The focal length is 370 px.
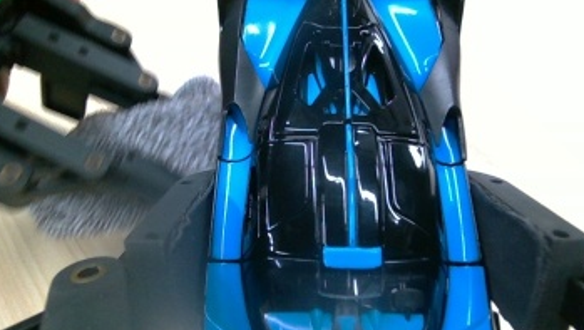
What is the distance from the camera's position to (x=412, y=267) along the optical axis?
0.075m

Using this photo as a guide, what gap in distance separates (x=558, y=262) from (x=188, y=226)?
68 millimetres

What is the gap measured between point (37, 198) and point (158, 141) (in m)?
0.042

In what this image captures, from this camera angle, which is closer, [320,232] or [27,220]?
[320,232]

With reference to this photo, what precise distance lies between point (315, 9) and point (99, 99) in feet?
0.362

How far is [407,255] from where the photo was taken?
0.075 meters

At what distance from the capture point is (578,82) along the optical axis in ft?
0.706

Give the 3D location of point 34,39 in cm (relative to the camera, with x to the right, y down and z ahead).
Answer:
(-9.1, -4.4, 13.2)

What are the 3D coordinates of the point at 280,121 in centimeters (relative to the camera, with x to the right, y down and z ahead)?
(-0.3, -1.0, 8.2)

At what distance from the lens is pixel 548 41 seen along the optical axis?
0.232 meters

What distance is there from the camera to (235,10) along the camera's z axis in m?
0.087

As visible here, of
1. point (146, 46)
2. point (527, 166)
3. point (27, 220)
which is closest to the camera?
point (527, 166)

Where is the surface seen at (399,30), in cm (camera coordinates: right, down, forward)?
(2.4, -3.0, 8.2)

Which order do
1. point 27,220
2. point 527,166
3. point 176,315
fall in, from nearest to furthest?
point 176,315
point 527,166
point 27,220

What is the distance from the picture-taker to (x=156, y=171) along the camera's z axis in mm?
131

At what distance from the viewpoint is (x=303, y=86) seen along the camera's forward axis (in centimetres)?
8.3

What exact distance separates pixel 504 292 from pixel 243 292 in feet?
0.174

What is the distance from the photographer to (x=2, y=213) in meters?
0.233

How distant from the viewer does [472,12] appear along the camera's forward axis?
0.251m

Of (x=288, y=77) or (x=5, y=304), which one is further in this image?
(x=5, y=304)

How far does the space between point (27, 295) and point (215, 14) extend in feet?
0.737

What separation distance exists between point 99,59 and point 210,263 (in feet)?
0.346

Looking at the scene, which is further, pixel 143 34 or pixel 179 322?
pixel 143 34
